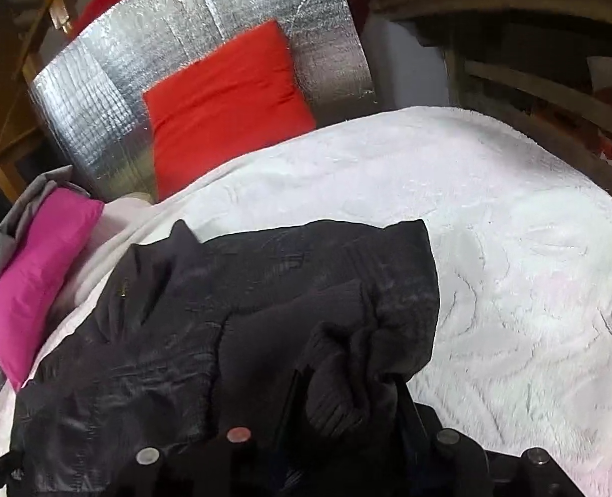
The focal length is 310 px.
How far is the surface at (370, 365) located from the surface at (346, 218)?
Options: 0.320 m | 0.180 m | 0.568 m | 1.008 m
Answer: 0.180 m
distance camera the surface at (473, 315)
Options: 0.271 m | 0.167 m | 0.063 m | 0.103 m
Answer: 0.167 m
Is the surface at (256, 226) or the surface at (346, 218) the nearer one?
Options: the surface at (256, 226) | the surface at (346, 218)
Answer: the surface at (346, 218)
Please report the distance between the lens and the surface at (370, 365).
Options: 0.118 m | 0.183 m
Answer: 0.118 m
